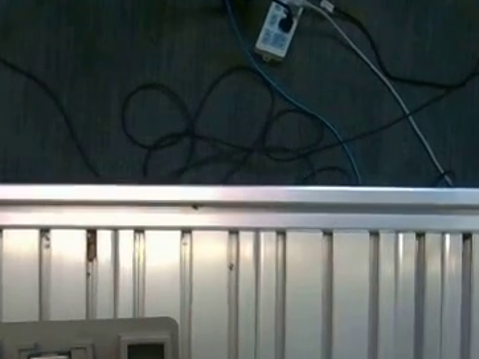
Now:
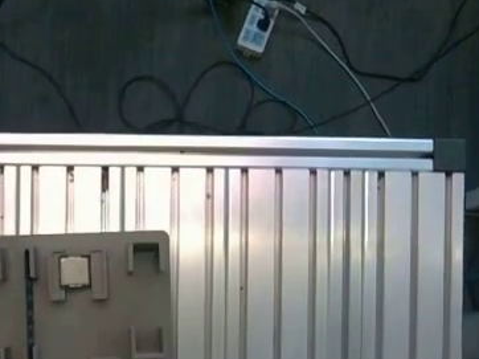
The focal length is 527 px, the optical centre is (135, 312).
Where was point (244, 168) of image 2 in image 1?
[280, 231]
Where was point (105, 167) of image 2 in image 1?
[91, 230]
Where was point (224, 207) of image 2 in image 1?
[253, 280]
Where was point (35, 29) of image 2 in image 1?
[28, 33]
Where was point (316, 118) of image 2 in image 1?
[345, 131]
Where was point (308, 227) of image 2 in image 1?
[368, 308]
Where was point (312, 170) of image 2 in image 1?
[374, 231]
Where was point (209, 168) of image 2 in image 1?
[233, 231]
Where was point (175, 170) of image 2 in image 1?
[186, 232]
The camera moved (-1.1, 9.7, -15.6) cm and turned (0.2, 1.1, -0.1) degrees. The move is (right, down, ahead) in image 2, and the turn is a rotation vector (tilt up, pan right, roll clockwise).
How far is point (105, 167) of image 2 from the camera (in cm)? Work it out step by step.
Match in image 1: (91, 230)
Lens distortion: small
With the camera's turn undone = (91, 230) rotated by (-0.2, -1.1, 0.1) degrees = (81, 232)
Parallax in y = 232 - 167 = 65 px
Pixels from centre = 232 - 312 = -80 px
Depth = (focal length * move down - pixels from centre * move ahead) / parallax = (527 * 9.7 - (-80) * (-15.6)) / 65 = (5111.9 - 1248) / 65 = 3863.9 / 65 = 59.4 cm
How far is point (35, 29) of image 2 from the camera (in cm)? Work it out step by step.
Match in image 1: (28, 33)
Lens distortion: small
With the camera's turn undone = (28, 33) rotated by (-0.2, -1.1, 0.1) degrees = (18, 34)
Parallax in x = 18 - 35 = -17 px
Pixels from centre = 18 - 135 = -117 px
Depth = (focal length * move right - pixels from centre * move ahead) / parallax = (527 * (-1.1) - (-117) * (-15.6)) / (-17) = (-579.7 - 1825.2) / (-17) = -2404.9 / (-17) = 141.5 cm
